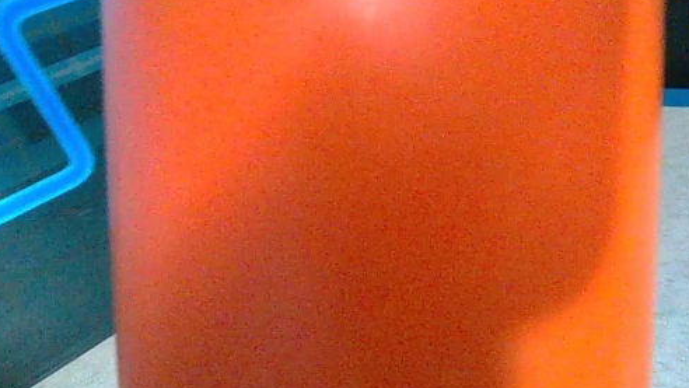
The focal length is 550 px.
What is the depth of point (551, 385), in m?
0.046
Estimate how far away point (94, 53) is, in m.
0.475
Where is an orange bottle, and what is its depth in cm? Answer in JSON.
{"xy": [381, 119], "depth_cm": 4.2}
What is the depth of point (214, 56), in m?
0.043
